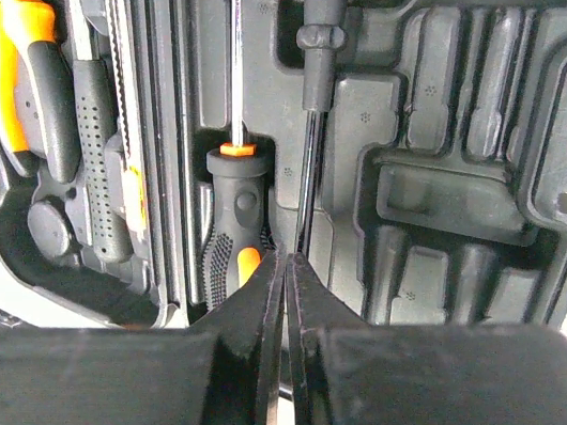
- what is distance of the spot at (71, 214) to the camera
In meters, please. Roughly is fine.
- 0.23 meters
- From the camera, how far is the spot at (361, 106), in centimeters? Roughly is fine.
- 14 centimeters
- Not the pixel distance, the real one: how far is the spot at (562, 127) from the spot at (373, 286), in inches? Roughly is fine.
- 3 inches
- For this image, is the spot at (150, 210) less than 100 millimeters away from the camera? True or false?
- False
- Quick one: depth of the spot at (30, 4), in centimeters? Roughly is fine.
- 20 centimeters
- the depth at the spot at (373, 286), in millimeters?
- 157 millimeters
